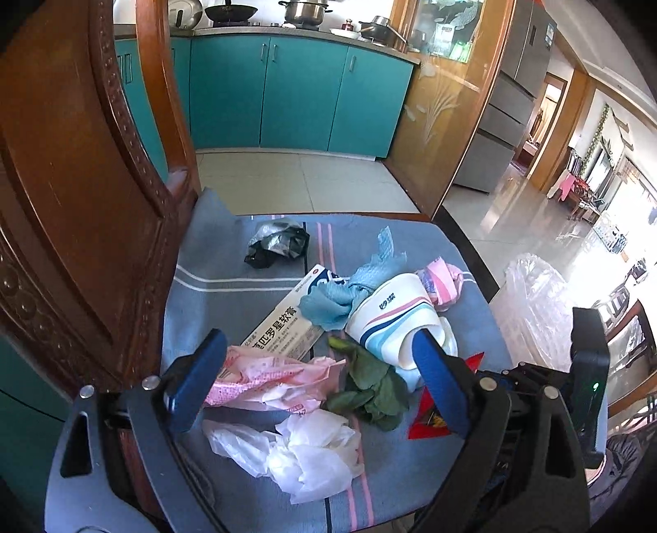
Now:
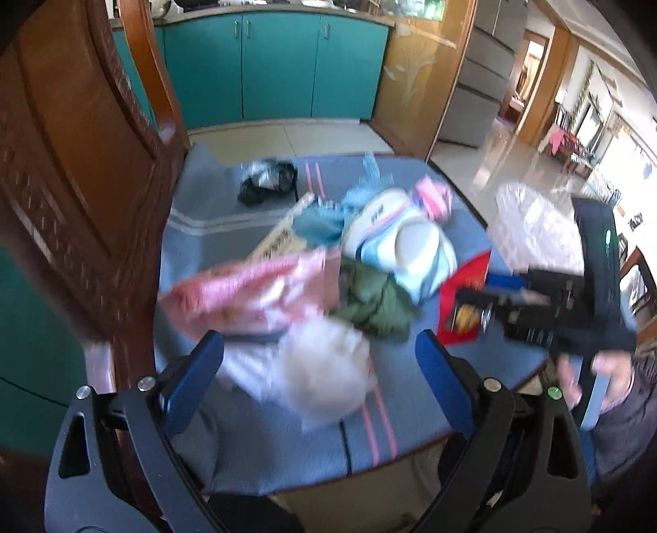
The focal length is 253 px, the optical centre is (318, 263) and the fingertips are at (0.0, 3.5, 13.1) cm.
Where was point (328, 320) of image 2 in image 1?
[326, 416]
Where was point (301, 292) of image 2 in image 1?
[302, 393]
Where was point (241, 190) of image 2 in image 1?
[249, 252]
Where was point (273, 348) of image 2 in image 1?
[271, 435]
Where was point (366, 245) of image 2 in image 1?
[371, 333]
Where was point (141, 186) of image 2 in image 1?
[144, 250]
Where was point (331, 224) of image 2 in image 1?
[339, 305]
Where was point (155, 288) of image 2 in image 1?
[158, 360]
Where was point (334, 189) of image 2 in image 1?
[344, 258]
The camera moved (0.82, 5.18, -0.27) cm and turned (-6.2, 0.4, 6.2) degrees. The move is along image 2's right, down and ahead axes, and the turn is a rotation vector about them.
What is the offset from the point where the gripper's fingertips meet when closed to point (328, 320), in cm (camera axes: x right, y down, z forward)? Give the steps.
Same point in image 1: (326, 416)
Lens distortion: too large to triangulate
Depth ≈ 17.0 cm
Right of the camera = (x − centre x) × depth / focal length = (328 − 318) × 17.0 / 253 = 0.7 cm
Down from the camera = (y − centre y) × depth / focal length = (320 − 263) × 17.0 / 253 = 3.8 cm
From the fingertips = (right, down, depth) − fingertips = (0.7, 3.8, 17.0) − (0.0, 3.5, 13.1) = (0.7, 0.3, 3.9) cm
Would closing now pinch that exact spot? no
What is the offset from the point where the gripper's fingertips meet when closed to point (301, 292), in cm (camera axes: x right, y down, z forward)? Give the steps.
Same point in image 1: (302, 393)
Lens distortion: too large to triangulate
Depth ≈ 16.6 cm
Right of the camera = (x − centre x) × depth / focal length = (301 − 318) × 16.6 / 253 = -1.1 cm
Down from the camera = (y − centre y) × depth / focal length = (292 − 263) × 16.6 / 253 = 1.9 cm
From the fingertips = (right, down, depth) − fingertips = (-1.1, 1.9, 16.6) − (0.0, 3.5, 13.1) = (-1.1, -1.6, 3.5) cm
Would closing now pinch that exact spot? no
